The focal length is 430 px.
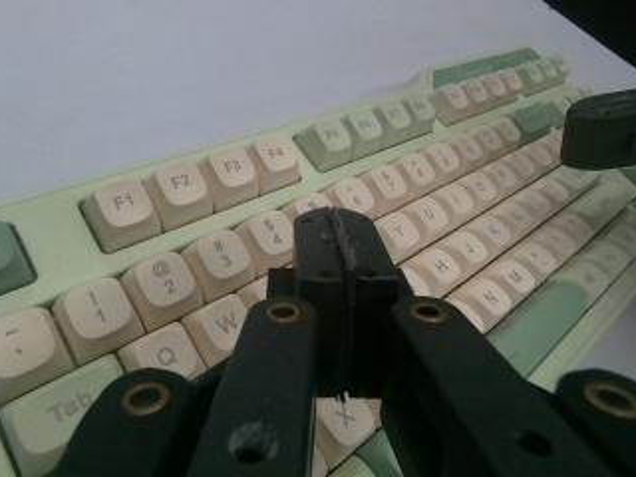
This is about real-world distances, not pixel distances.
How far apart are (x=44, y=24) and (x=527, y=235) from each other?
0.257m

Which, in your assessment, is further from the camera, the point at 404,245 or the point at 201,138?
the point at 201,138

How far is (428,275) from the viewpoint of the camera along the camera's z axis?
15.6 centimetres

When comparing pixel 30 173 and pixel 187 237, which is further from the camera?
pixel 30 173

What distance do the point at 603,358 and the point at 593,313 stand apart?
37 mm

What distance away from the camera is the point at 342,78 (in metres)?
0.270

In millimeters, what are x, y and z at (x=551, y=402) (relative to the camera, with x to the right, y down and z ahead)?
(31, 22, 60)

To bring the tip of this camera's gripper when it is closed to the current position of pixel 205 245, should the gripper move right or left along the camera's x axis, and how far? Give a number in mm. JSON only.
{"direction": "left", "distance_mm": 34}

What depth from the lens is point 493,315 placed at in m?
0.157

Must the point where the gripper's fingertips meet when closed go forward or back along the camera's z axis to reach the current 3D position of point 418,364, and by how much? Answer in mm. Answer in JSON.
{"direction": "back", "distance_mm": 49}

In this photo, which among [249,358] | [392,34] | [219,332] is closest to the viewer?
[249,358]

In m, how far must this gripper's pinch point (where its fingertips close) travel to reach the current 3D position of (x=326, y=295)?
0.036

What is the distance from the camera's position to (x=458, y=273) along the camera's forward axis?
0.163 metres

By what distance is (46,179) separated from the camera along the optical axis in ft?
0.527

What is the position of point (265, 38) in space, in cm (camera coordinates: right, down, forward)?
(-3.3, -12.5, 26.8)

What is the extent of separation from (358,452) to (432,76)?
19.9 centimetres

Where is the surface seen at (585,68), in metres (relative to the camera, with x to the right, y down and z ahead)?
(0.243, -0.155, 0.411)

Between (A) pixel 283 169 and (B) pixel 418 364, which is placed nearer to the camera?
(B) pixel 418 364

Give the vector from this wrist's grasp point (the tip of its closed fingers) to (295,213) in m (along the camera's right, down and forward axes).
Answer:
(-0.009, -0.010, 0.034)

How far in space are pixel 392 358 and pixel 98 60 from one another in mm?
212

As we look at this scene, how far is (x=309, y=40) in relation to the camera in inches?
11.15

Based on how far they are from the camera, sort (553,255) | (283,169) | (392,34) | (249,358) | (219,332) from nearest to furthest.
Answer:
1. (249,358)
2. (219,332)
3. (283,169)
4. (553,255)
5. (392,34)

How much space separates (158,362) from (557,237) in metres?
0.173

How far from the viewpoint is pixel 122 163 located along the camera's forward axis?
0.582 feet

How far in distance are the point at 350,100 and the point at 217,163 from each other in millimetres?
141

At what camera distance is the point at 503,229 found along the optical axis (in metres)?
0.186

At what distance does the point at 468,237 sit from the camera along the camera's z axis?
0.176m
